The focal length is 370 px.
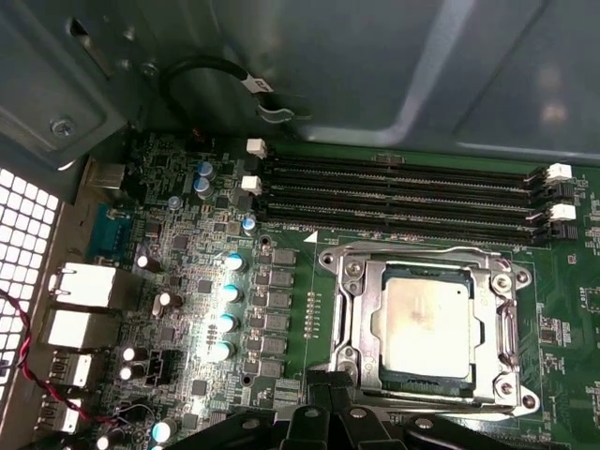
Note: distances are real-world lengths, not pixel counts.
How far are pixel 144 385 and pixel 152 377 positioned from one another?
11mm

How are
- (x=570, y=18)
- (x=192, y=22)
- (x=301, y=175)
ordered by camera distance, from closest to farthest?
(x=570, y=18)
(x=192, y=22)
(x=301, y=175)

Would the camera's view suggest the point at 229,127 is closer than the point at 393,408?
No

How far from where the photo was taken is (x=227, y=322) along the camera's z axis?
0.555 ft

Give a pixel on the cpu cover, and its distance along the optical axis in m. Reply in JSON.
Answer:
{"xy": [361, 282], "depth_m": 0.176}

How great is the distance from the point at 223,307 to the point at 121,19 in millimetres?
126

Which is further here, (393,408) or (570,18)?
(393,408)

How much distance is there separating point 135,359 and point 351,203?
0.408ft

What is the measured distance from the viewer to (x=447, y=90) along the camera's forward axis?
0.499 feet

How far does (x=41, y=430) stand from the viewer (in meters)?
0.154

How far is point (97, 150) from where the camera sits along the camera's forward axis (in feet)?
0.573

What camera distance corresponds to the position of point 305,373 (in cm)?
17.0

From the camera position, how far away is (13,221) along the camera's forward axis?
134 mm

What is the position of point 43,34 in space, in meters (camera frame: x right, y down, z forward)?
(-0.075, -0.058, 0.108)

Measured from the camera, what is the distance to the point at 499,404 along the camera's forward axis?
0.522 feet

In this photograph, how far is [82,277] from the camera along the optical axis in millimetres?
155

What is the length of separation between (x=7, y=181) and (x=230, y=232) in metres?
0.091

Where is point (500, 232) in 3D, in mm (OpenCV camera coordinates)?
(99, 1, 182)
